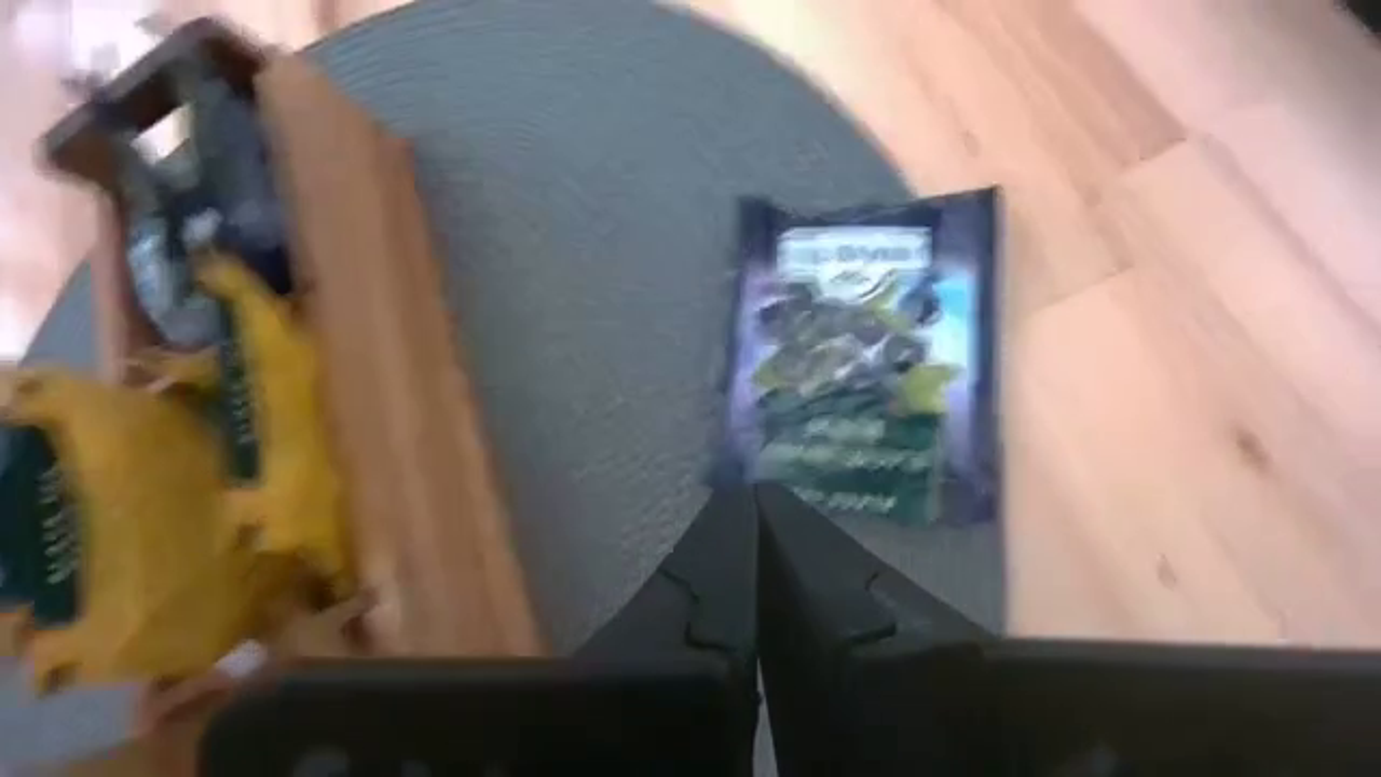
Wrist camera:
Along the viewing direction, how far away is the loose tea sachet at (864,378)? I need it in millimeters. 162mm or so.
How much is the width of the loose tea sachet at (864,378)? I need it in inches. Looks like 2.4in.
